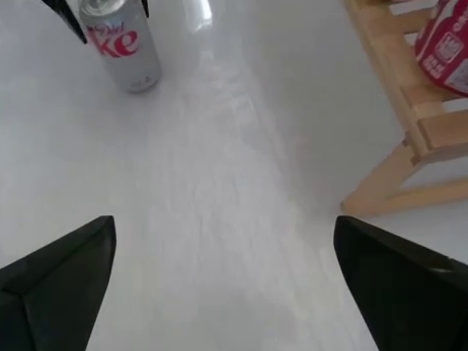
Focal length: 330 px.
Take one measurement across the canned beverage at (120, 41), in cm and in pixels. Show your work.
Physical size ~ 6.0 cm
Endpoints: (97, 48), (150, 33)
Size in the image = sqrt((150 - 97)**2 + (48 - 33)**2) = 55 px
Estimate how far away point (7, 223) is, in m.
0.388
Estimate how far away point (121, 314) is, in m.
0.335
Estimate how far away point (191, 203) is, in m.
0.368
